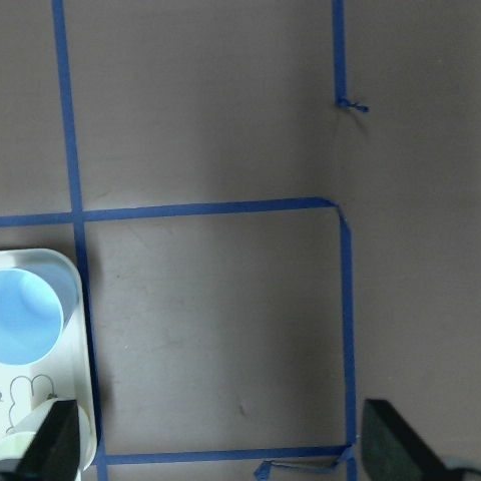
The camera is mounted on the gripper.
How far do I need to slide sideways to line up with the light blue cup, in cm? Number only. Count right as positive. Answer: -16.6
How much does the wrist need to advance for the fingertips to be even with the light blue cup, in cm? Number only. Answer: 24.5
